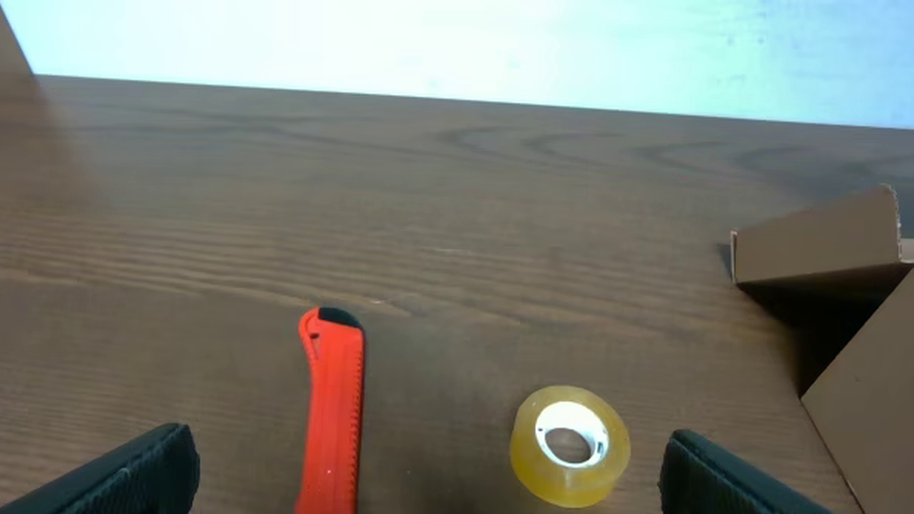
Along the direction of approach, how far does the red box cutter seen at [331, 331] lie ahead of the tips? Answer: Approximately 6.7 in.
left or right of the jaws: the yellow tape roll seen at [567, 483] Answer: Right.
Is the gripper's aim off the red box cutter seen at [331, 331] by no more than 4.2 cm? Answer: Nope.
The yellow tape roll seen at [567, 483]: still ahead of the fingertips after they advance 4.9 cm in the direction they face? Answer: Yep.
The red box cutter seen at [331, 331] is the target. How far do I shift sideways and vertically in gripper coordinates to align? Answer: Left: 2.1 in / down: 3.1 in.
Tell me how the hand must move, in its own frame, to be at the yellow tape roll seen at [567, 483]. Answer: Right: 2.5 in / down: 4.3 in / forward: 3.5 in.
